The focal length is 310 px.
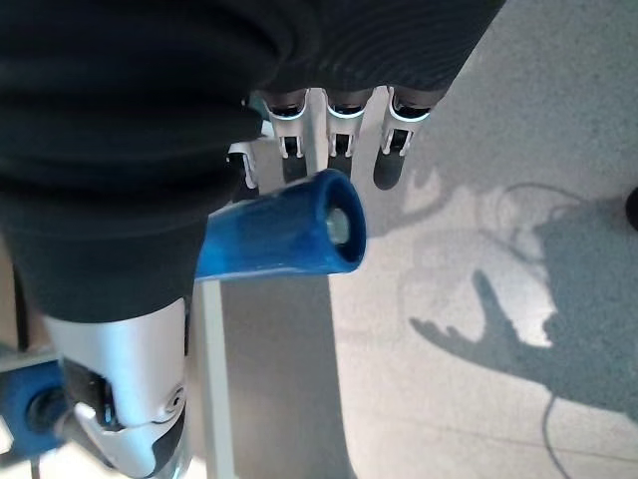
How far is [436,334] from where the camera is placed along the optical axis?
487 mm

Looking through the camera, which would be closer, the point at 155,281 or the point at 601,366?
the point at 155,281

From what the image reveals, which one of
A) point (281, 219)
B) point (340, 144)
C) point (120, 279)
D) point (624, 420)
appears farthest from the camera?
point (624, 420)

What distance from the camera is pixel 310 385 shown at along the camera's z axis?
0.618m

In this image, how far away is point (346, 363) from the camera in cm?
57.3

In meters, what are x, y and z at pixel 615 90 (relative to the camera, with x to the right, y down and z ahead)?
(0.364, -0.192, 0.361)

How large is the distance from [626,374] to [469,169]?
314 millimetres

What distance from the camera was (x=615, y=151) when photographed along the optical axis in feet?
1.196

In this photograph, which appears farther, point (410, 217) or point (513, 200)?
point (410, 217)

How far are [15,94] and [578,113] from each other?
0.529 metres

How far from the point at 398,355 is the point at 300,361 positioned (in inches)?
7.87

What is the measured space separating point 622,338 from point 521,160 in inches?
9.70

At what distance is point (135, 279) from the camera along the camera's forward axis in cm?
6.3

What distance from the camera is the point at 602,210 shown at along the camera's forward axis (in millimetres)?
374

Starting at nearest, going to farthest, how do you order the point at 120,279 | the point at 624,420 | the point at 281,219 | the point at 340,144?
1. the point at 120,279
2. the point at 281,219
3. the point at 340,144
4. the point at 624,420

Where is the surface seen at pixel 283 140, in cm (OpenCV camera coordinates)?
(-1.1, -6.2, 17.2)

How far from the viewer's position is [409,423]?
1.691ft

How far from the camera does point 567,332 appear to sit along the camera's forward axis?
0.399 meters

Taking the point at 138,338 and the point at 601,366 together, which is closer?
the point at 138,338

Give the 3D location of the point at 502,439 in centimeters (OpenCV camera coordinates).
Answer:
(27.9, 25.9, 44.3)

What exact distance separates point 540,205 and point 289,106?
0.420m

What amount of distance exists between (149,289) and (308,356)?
1.914 feet

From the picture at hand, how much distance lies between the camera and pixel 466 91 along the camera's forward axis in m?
0.449
